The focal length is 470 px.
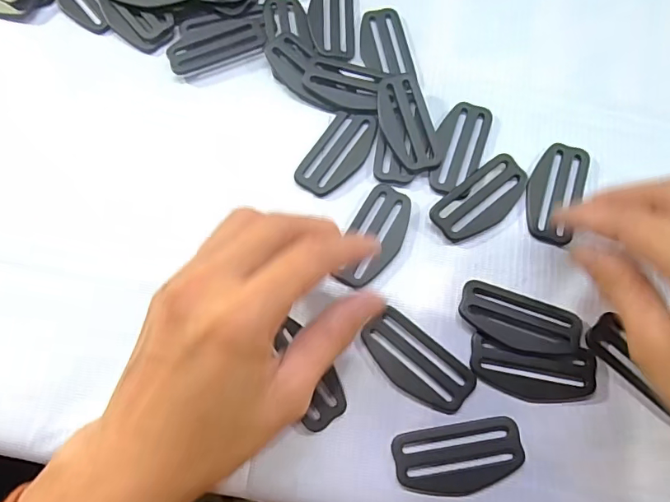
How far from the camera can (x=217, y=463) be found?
0.547 ft

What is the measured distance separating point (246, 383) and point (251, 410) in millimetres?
11

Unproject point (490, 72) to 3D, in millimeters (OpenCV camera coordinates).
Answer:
(94, -108, 288)

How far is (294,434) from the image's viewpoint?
0.22 metres

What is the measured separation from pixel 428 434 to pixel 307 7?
0.26 metres

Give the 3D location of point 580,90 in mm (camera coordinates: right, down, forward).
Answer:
(146, -95, 282)

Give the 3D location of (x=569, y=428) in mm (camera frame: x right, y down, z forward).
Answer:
(111, 84, 224)

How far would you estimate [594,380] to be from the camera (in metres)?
0.23

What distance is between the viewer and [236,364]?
160 millimetres

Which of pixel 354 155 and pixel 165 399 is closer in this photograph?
pixel 165 399

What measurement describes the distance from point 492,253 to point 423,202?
0.05 metres

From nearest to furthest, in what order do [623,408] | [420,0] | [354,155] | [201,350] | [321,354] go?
[201,350]
[321,354]
[623,408]
[354,155]
[420,0]

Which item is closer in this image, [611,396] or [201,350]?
[201,350]

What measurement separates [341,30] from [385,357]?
202 mm

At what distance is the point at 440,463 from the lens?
0.22 meters

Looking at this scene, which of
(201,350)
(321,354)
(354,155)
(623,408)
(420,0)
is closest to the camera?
(201,350)

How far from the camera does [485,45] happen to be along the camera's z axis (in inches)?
11.50

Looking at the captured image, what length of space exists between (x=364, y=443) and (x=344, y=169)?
0.473ft

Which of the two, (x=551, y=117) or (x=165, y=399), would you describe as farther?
(x=551, y=117)

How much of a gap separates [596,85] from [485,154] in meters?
0.08

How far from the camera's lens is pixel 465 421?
0.741 feet

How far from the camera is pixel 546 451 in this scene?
0.22 m

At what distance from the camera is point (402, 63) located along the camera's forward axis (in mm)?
290
